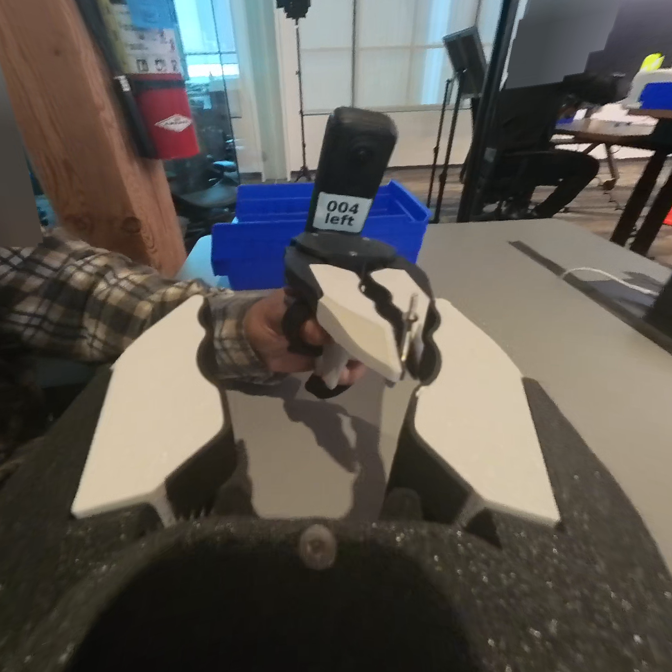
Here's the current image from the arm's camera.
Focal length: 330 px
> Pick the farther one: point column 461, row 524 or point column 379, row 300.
point column 379, row 300
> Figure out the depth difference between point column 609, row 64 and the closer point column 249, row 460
302.8 centimetres
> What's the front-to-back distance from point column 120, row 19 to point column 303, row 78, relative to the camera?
357.7 centimetres
